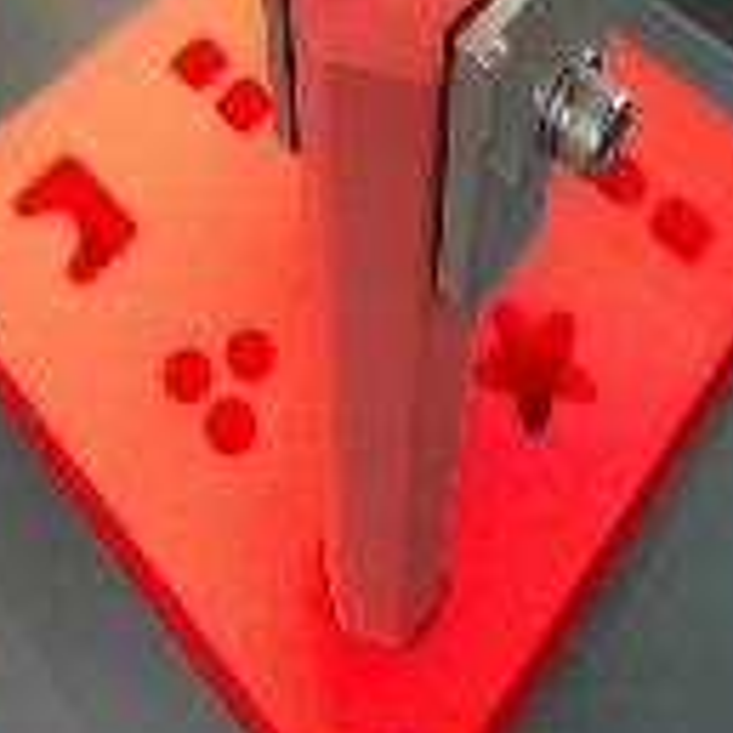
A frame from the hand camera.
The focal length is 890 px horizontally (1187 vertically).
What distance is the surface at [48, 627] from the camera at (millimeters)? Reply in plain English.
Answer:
The distance between the lens and the surface at [48, 627] is 289mm.
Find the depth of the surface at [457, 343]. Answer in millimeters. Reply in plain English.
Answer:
The range from the camera to the surface at [457, 343] is 162mm.
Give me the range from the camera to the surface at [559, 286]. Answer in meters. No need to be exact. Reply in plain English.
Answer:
The distance from the camera to the surface at [559, 286] is 0.29m.
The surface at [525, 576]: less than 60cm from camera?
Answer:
yes
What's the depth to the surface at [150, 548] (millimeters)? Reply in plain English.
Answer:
In this image, the depth of the surface at [150, 548] is roughly 248mm.
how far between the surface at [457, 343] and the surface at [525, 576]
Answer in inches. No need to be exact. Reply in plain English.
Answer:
The segment joining the surface at [457, 343] and the surface at [525, 576] has a length of 4in.
